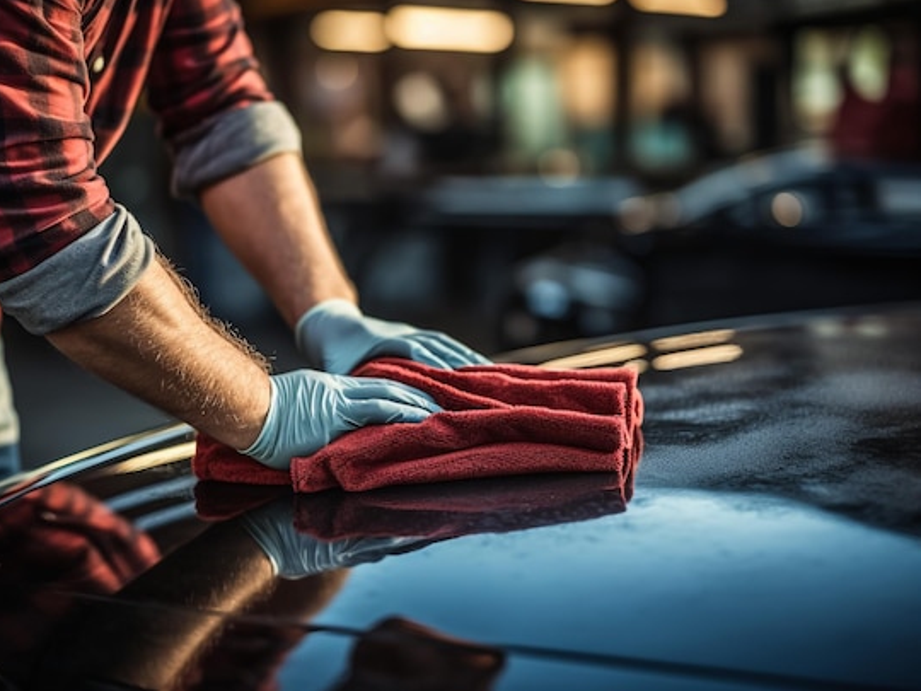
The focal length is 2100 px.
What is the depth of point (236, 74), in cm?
223.9
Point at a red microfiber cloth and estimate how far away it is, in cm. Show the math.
Position in the image: (466, 430)
Opposite edges: (193, 468), (640, 406)
Span in pixels = sqrt((640 - 193)**2 + (468 - 406)**2) = 451 px
True span ~ 35.5 cm
Distance = focal length * true span / span in pixels = 2100 * 35.5 / 451 = 165.3 cm
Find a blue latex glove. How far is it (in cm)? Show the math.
Position in the image: (330, 412)
Opposite edges: (241, 451), (423, 393)
Span in pixels = sqrt((423 - 241)**2 + (451 - 393)**2) = 191 px
True span ~ 16.0 cm
Distance = focal length * true span / span in pixels = 2100 * 16.0 / 191 = 175.9 cm
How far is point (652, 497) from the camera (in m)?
1.559
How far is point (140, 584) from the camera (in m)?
1.512
